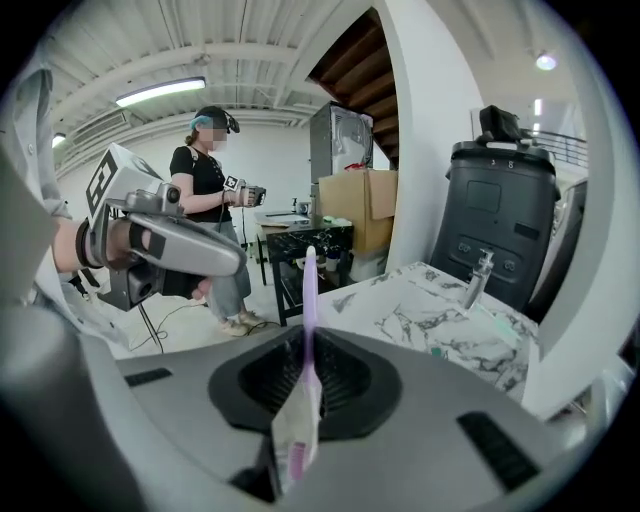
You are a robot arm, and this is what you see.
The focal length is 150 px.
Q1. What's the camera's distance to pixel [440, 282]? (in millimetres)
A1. 411 millimetres

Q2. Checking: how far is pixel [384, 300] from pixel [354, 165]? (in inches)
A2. 43.1 inches

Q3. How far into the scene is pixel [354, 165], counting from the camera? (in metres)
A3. 1.096 metres

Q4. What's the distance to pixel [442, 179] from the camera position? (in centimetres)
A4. 77.4 centimetres

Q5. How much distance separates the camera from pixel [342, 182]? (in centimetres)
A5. 85.3 centimetres

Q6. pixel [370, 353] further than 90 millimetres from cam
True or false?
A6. false

